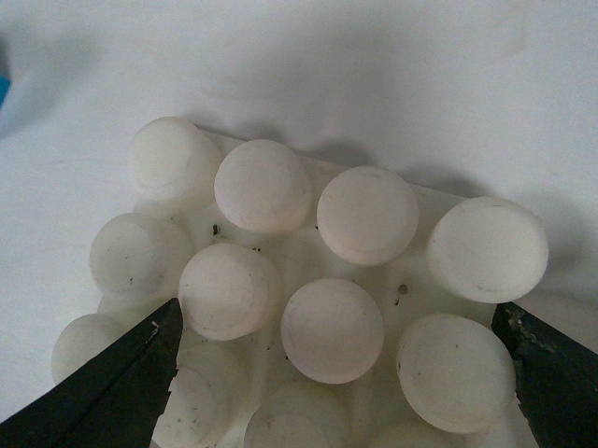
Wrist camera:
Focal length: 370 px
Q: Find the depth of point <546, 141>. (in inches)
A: Depth: 4 in.
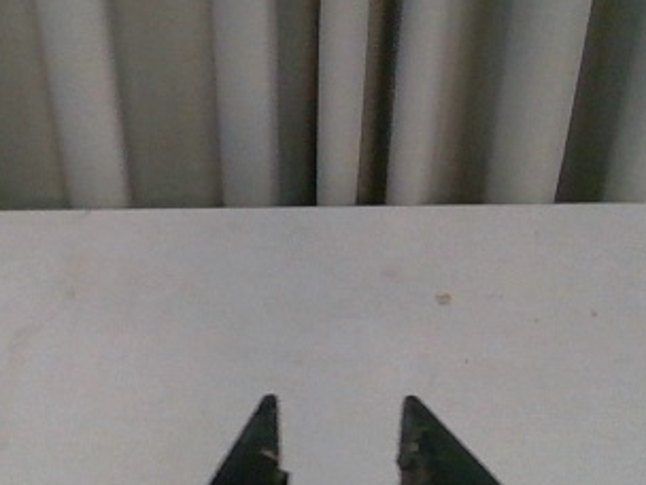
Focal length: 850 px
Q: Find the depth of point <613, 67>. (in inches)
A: Depth: 21 in.
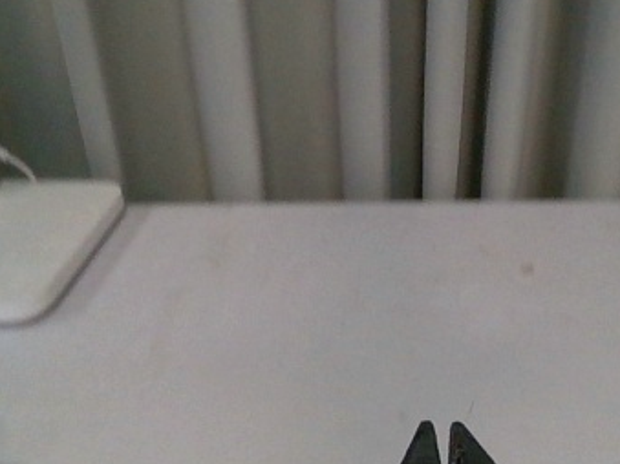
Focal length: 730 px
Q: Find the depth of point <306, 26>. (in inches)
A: Depth: 21 in.
